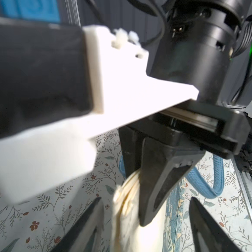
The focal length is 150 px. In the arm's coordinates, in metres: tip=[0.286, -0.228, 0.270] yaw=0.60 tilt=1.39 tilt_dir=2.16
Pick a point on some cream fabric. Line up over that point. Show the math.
Cream fabric: pixel (129, 217)
Going straight down, the gripper lands at: (145, 205)
Offset right in the picture ≈ -0.011 m
Offset up in the picture ≈ -0.005 m
Picture right, in the arm's axes = (cos(yaw), sin(yaw)) = (cos(0.60), sin(0.60)) = (0.825, 0.565)
Picture up, in the arm's axes = (-sin(yaw), cos(yaw)) = (-0.565, 0.825)
Move = offset right × picture right + offset up × picture up = -0.011 × (0.825, 0.565) + (-0.005) × (-0.565, 0.825) = (-0.006, -0.010) m
Target = tip + move = (0.286, -0.228) + (-0.006, -0.010) = (0.280, -0.238) m
Length of the move = √((-0.006)² + (-0.010)²) = 0.012 m
Lined up before moving (within 0.02 m)? 0.012 < 0.02, so yes
